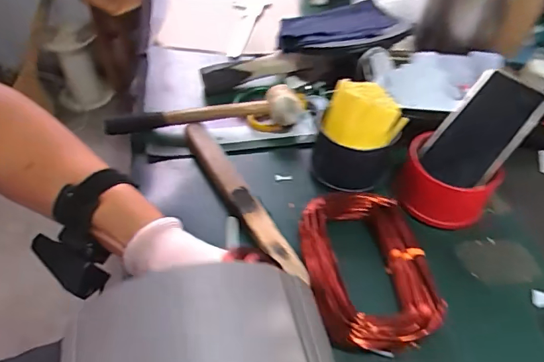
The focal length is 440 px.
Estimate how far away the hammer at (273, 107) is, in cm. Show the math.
Opposite edges: (107, 119), (304, 110)
True size across the line of sight ≈ 26.8 cm
Size in the image = √((304 - 107)² + (119 - 110)²) = 197 px
Depth = focal length × true size / size in the image = 440 × 26.8 / 197 = 59.9 cm
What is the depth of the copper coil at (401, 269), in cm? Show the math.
Opposite edges: (337, 192), (395, 351)
True size across the line of sight ≈ 17.6 cm
Size in the image = √((395 - 337)² + (351 - 192)²) = 169 px
Depth = focal length × true size / size in the image = 440 × 17.6 / 169 = 45.8 cm
